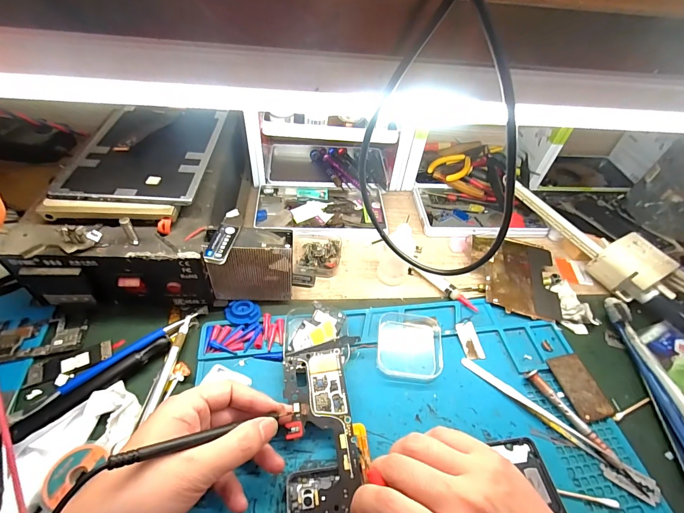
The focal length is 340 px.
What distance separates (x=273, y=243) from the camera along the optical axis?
319mm

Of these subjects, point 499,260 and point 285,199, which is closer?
point 499,260

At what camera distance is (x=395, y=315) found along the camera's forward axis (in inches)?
14.38

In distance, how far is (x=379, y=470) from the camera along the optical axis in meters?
0.22

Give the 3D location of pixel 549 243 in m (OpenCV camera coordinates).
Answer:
(0.292, -0.018, 0.477)

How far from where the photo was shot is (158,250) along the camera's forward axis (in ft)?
0.97

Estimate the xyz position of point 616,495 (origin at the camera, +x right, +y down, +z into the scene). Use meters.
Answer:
(0.223, 0.194, 0.275)

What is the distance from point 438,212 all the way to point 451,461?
13.68 inches

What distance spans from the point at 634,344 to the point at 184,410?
43.8cm

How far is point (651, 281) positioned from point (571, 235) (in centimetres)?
9.6

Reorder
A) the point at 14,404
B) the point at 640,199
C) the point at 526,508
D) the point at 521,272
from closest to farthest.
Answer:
the point at 526,508 → the point at 14,404 → the point at 521,272 → the point at 640,199

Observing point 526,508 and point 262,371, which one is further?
point 262,371

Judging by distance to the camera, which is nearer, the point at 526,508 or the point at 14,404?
the point at 526,508

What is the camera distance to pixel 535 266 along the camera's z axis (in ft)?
1.40

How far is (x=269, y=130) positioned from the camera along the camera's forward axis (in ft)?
1.44

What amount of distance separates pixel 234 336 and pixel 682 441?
1.373ft

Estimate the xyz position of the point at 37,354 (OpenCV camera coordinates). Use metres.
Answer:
(-0.281, 0.090, 0.312)

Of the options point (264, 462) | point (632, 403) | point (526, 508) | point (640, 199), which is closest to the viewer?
point (526, 508)

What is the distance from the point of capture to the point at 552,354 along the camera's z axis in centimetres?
35.4

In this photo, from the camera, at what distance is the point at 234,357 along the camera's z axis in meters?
0.32

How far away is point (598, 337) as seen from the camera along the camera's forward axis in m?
0.38

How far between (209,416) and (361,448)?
12.1 centimetres

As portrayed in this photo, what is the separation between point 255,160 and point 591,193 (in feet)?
1.72
